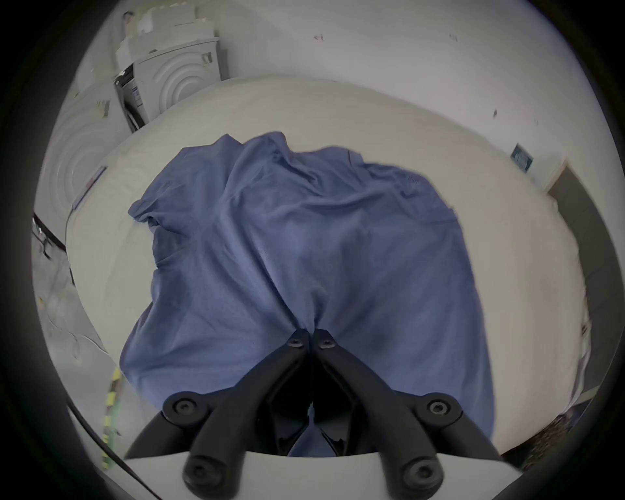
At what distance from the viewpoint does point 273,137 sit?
0.234m

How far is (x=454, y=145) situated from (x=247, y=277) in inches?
22.75

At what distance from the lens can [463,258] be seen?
0.584 ft

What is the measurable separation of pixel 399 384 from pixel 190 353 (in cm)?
18.0

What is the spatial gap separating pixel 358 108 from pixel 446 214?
14.64 inches

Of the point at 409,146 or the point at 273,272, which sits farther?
the point at 409,146

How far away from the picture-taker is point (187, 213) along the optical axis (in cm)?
18.0

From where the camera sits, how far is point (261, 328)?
0.133m

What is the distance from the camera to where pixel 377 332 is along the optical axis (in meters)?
0.140

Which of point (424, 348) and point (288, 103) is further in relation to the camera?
point (288, 103)

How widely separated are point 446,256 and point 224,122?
0.479m

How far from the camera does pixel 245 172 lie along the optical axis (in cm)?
21.1

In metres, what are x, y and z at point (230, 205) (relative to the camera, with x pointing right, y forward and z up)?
(-0.087, 0.179, 0.047)

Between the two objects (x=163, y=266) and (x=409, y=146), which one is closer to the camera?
(x=163, y=266)

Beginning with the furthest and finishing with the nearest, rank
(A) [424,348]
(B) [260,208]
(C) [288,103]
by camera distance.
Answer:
1. (C) [288,103]
2. (B) [260,208]
3. (A) [424,348]

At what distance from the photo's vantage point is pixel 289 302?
14.1 cm

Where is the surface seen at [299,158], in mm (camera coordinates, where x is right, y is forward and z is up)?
(-19, 232, 127)

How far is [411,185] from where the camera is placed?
0.721 ft

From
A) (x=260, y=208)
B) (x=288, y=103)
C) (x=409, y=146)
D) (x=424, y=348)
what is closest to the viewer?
(x=424, y=348)

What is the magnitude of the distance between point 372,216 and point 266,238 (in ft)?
0.368

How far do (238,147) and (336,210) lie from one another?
0.609 ft

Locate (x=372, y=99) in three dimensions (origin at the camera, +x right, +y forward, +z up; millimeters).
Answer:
(205, 474, 522)

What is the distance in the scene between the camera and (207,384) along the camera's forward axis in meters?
0.108
